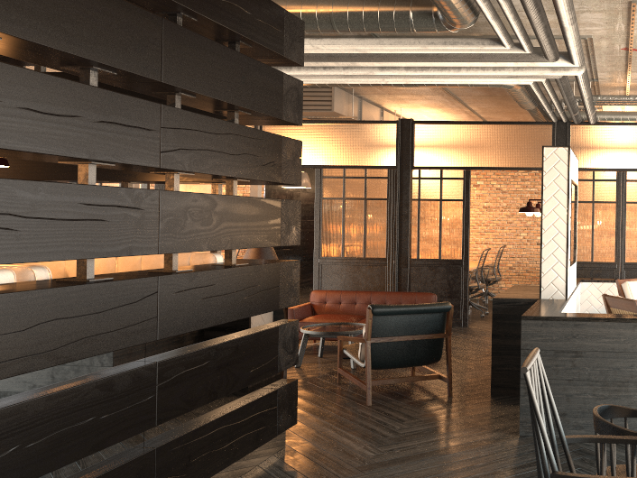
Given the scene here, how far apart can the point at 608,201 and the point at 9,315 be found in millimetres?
8190

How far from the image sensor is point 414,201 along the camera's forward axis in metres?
10.7

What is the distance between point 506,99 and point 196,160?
21.5ft

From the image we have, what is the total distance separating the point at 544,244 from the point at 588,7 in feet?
6.39

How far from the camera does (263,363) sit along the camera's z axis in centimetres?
473

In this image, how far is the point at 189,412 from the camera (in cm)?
415

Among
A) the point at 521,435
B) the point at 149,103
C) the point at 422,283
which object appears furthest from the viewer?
the point at 422,283

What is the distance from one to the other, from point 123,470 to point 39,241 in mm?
1083

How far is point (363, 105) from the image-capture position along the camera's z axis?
10218 mm

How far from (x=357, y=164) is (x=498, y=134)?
6.02ft

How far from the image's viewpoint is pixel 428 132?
31.2ft

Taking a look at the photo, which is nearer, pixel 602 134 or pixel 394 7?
pixel 394 7

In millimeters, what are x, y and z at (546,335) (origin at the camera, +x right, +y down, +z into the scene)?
(1494, 661, 4924)

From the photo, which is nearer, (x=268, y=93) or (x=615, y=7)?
(x=268, y=93)

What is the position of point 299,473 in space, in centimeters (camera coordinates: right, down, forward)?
(-9, 135, 462)

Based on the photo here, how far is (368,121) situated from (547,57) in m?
4.53

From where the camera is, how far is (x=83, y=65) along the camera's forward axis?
11.4ft

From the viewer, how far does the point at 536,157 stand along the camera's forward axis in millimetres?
8984

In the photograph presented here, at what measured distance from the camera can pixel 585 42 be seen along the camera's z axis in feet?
20.9

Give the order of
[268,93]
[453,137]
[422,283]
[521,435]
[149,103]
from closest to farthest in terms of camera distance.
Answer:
[149,103], [268,93], [521,435], [453,137], [422,283]

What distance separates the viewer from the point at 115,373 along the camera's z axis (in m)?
3.55

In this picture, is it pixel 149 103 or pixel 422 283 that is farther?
pixel 422 283

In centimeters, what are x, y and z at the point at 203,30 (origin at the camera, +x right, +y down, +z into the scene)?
(-57, -111, 436)
